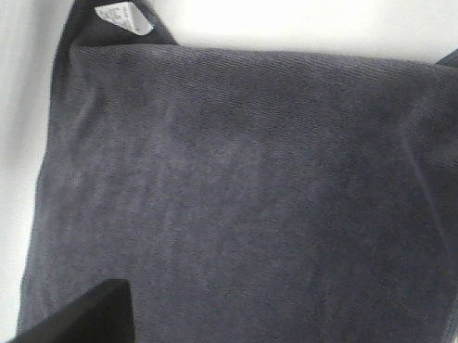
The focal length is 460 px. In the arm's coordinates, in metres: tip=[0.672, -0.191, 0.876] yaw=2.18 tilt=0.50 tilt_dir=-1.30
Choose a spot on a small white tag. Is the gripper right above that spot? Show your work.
Small white tag: pixel (124, 15)
Where the gripper would land: (415, 202)
Offset right in the picture ≈ -0.199 m
Offset up in the picture ≈ 0.106 m
Picture right, in the arm's axes = (cos(yaw), sin(yaw)) = (cos(2.18), sin(2.18)) = (-0.572, 0.820)
Picture up, in the arm's axes = (-sin(yaw), cos(yaw)) = (-0.820, -0.572)
Move = offset right × picture right + offset up × picture up = -0.199 × (-0.572, 0.820) + 0.106 × (-0.820, -0.572) = (0.027, -0.224) m
Target = tip + move = (0.672, -0.191) + (0.027, -0.224) = (0.699, -0.415) m
Length of the move = √(0.027² + (-0.224)²) = 0.226 m
Lined up (within 0.02 m)? 0.226 ≥ 0.02, so no
